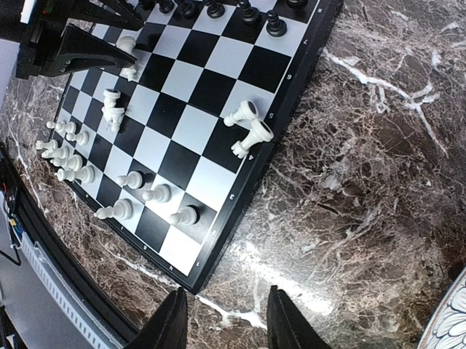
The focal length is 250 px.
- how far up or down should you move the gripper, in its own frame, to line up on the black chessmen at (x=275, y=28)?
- 4.6 in up.
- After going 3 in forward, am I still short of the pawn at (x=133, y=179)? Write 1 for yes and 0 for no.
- 1
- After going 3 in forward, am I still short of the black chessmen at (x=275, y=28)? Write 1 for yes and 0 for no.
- 1
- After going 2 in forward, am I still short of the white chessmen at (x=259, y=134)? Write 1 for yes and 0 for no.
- 1
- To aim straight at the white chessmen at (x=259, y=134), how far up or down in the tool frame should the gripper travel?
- 1.7 in up.
